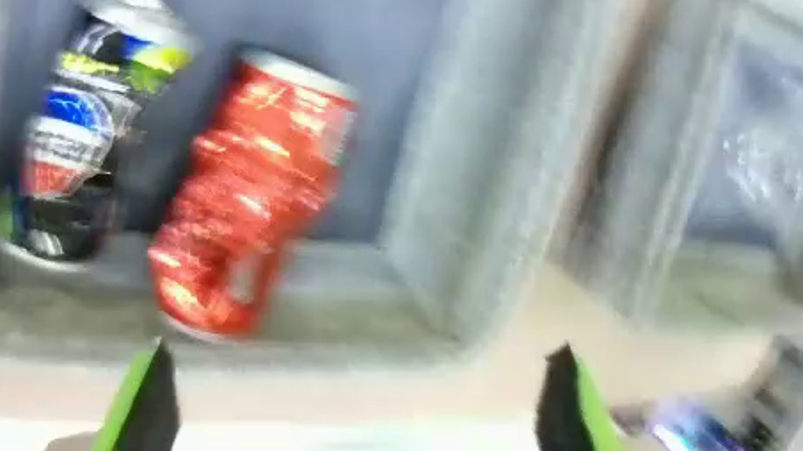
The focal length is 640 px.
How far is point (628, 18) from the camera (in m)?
0.34
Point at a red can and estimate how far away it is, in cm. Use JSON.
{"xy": [238, 199], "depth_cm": 26.9}
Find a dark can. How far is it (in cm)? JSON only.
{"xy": [89, 144], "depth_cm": 24.5}
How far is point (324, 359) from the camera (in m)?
0.29
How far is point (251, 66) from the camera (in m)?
0.26
